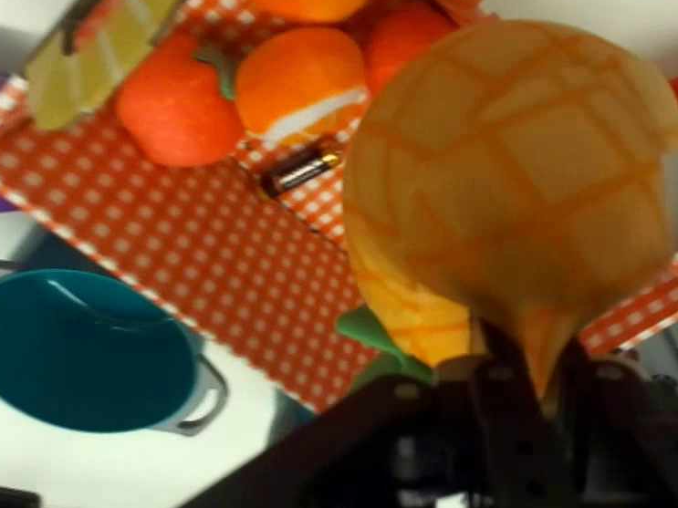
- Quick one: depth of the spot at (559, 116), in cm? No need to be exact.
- The camera is separated from the spot at (559, 116) by 15 cm.
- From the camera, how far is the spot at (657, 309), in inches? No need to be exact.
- The estimated depth of the spot at (657, 309) from the camera is 12 in.
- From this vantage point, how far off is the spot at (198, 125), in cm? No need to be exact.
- In camera coordinates, the spot at (198, 125) has a depth of 31 cm.
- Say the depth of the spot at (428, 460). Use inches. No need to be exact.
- The depth of the spot at (428, 460) is 5 in.
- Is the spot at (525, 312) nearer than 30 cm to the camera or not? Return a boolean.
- True
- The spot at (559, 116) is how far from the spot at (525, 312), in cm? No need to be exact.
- The Euclidean distance from the spot at (525, 312) to the spot at (559, 116) measures 4 cm.
